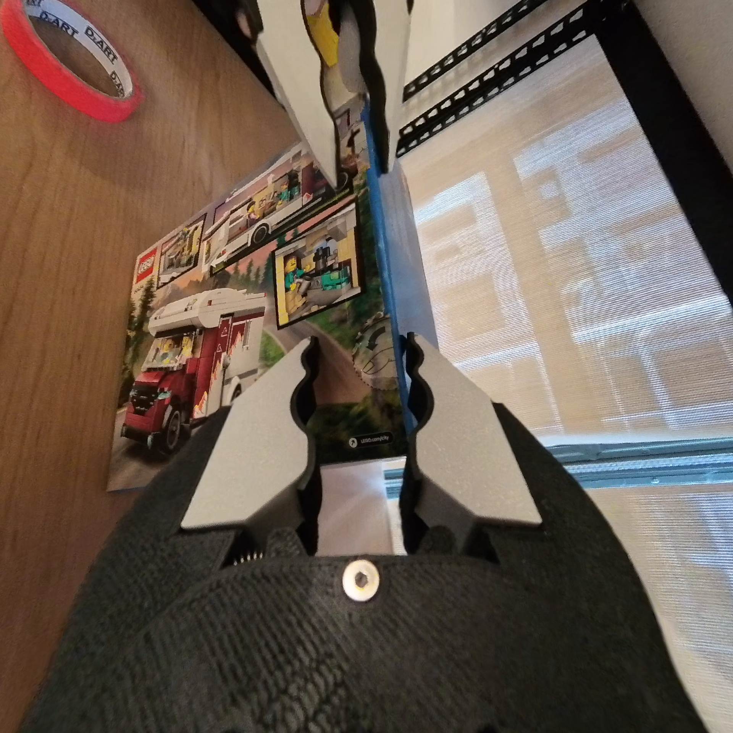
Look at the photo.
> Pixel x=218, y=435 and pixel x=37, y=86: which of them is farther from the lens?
pixel x=37, y=86
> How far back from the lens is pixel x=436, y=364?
roughly 0.111 m
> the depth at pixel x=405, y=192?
roughly 0.222 m
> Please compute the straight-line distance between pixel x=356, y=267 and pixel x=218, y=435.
roughly 0.107 m
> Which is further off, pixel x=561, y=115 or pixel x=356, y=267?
pixel x=561, y=115
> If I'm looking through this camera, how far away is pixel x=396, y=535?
roughly 0.581 m
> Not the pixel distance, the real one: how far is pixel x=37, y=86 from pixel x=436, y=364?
roughly 0.429 m
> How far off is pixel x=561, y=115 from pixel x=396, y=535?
roughly 0.828 m
